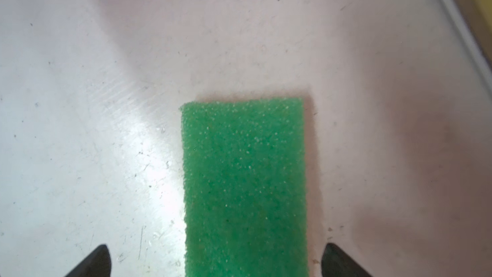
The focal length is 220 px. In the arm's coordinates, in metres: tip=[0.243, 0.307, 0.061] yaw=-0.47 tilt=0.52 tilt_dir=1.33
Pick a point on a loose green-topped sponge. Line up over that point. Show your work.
Loose green-topped sponge: pixel (246, 206)
Where the gripper would land: (225, 219)
Error right in the picture ≈ 0.014 m
Error up in the picture ≈ 0.008 m
Picture right, in the arm's axes = (cos(yaw), sin(yaw)) = (cos(-0.47), sin(-0.47)) = (0.892, -0.453)
Picture up, in the arm's axes = (-sin(yaw), cos(yaw)) = (0.453, 0.892)
Move = error right · picture right + error up · picture up = 0.014 · (0.892, -0.453) + 0.008 · (0.453, 0.892) = (0.016, 0.001) m
New position = tip + move = (0.243, 0.307) + (0.016, 0.001) = (0.259, 0.308) m
Length of the move = √(0.016² + 0.001²) = 0.016 m
Lined up before moving (within 0.02 m)? 0.016 < 0.02, so yes
